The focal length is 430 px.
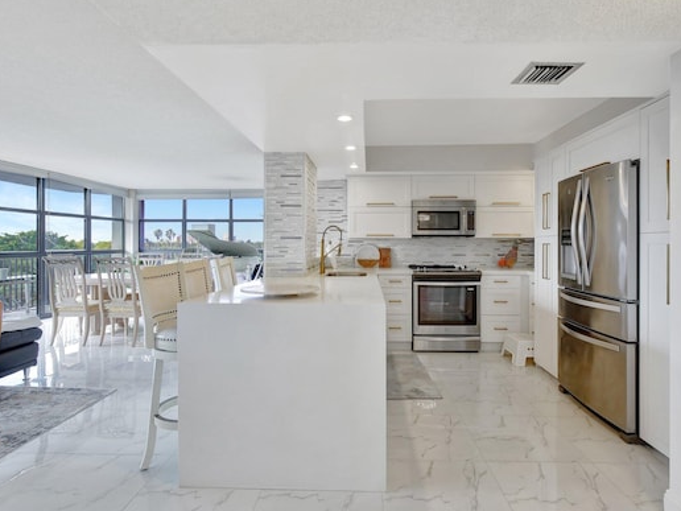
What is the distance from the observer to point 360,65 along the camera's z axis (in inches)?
79.1

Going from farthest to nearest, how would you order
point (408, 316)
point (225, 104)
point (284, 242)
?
point (408, 316) > point (284, 242) > point (225, 104)

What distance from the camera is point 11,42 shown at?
2.47m

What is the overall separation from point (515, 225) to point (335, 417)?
3.83 m

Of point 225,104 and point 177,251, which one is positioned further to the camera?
point 177,251

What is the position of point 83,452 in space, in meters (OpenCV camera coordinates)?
(-1.47, 1.13, 2.51)

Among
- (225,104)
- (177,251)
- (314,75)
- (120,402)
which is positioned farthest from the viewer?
(177,251)

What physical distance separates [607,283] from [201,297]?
8.30ft

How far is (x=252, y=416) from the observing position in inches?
82.9

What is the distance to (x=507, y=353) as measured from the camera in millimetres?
4710

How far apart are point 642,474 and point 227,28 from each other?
9.57 feet

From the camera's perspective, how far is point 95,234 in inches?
319

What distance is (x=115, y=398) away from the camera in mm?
3410

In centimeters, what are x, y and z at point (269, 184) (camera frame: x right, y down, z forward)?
(-63, -64, 391)

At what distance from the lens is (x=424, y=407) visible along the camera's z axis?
3188 millimetres

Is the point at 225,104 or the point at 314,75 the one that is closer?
the point at 314,75

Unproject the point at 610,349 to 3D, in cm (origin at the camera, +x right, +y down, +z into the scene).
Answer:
(175, 61, 277)

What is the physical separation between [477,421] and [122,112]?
373cm

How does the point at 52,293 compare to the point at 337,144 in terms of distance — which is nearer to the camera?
the point at 337,144

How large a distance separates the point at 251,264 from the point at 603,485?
22.3 feet

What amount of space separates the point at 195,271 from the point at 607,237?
2.71 metres

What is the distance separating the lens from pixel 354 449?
6.84 feet

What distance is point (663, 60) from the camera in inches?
75.9
